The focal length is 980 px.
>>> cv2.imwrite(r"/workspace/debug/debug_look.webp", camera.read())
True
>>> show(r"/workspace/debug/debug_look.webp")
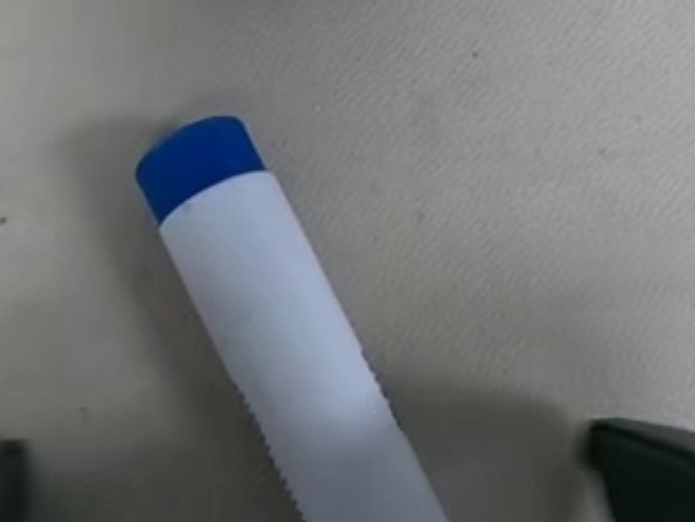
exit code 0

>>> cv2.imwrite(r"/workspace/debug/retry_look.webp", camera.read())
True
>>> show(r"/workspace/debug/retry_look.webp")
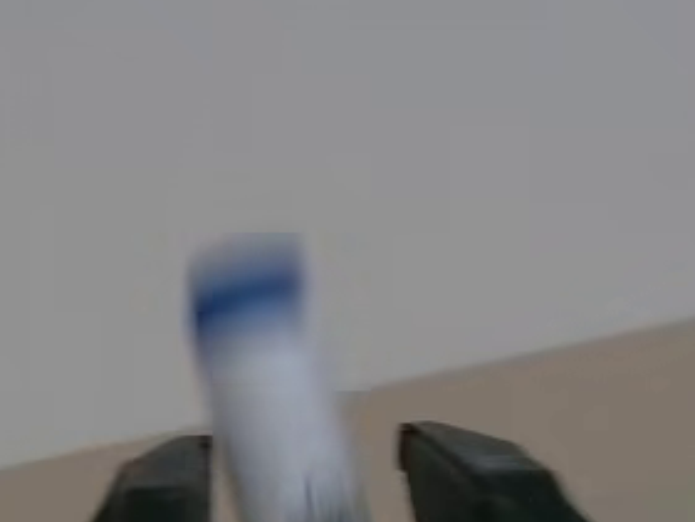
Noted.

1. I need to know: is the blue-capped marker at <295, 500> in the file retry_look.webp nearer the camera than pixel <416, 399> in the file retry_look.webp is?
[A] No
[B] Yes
B
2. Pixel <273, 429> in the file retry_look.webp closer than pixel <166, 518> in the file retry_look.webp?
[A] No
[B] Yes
A
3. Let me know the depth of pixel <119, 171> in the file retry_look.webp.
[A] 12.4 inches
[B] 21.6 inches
B
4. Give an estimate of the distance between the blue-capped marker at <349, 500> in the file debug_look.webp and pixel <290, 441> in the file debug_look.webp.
0.3 inches
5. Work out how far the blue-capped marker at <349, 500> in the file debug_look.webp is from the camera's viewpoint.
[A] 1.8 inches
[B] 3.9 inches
B
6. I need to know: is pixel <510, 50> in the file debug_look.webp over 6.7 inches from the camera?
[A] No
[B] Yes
A
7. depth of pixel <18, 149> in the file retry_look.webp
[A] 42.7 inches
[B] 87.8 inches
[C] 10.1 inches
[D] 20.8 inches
D
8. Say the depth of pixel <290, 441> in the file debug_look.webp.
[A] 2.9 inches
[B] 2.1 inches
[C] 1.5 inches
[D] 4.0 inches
D
